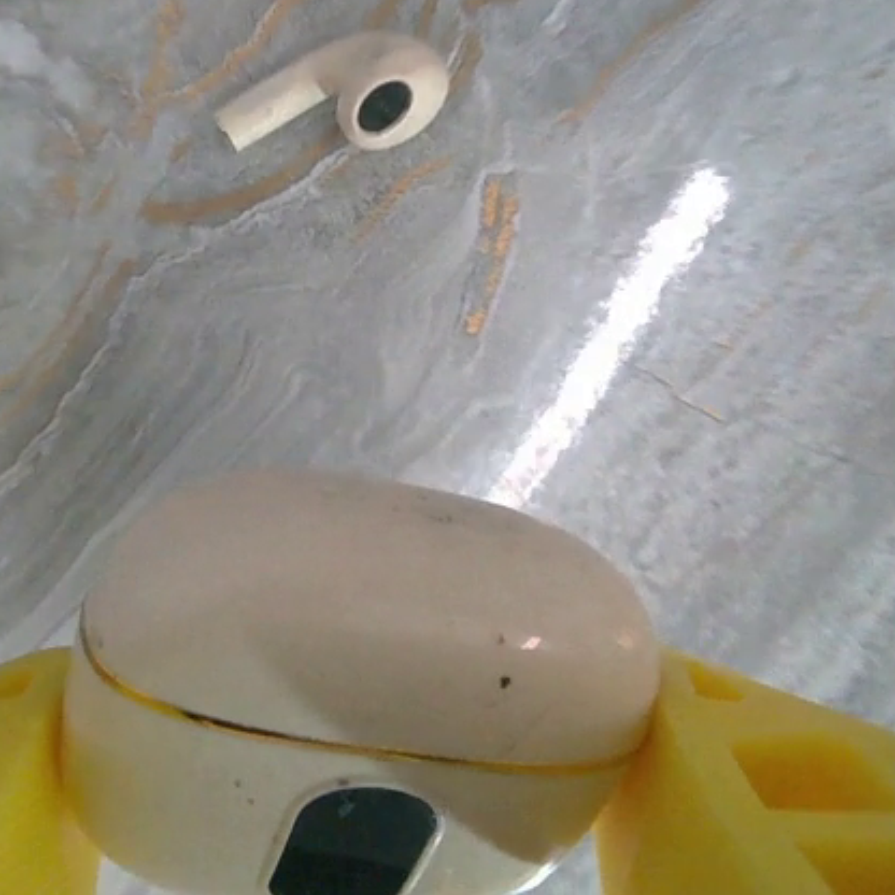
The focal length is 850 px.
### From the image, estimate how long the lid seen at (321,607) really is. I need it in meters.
roughly 0.048 meters

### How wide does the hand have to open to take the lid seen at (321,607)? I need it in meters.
roughly 0.022 meters

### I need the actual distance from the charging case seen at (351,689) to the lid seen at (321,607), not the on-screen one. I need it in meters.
roughly 0.007 meters

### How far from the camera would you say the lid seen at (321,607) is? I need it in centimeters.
roughly 6.5 centimeters

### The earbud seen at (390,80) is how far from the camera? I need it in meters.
roughly 0.102 meters

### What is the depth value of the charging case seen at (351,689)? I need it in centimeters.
roughly 6.5 centimeters

